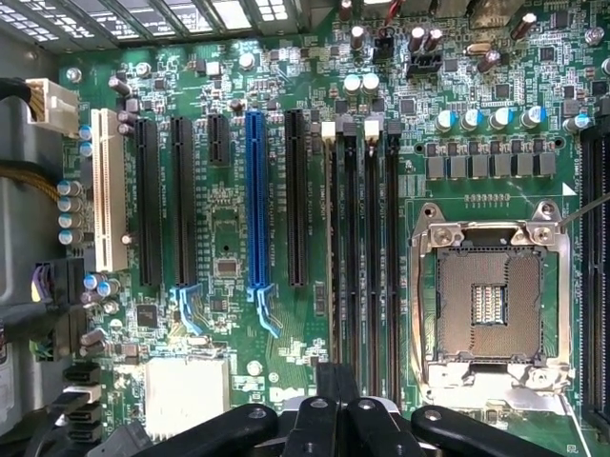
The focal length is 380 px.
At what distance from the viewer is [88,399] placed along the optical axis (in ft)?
0.680

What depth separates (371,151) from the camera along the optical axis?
0.611 ft

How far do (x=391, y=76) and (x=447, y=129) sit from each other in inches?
1.56

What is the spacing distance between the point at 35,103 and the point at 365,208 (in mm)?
170

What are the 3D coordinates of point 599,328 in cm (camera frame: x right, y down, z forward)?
(14.4, 4.7, 18.0)

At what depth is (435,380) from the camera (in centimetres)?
18.9

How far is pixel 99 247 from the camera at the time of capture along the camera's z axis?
19.7 centimetres

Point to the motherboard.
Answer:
(229, 238)

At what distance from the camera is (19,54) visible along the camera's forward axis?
0.197 metres

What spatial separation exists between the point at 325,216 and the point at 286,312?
0.056m

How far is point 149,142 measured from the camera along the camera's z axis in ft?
0.654

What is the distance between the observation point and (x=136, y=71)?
0.207m

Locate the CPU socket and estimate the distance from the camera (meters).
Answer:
(496, 296), 0.187 meters

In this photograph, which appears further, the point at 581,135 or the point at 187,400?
the point at 187,400

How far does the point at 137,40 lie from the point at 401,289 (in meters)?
0.195

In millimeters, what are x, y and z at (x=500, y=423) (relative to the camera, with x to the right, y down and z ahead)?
(101, 98, 190)

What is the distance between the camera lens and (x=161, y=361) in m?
0.204
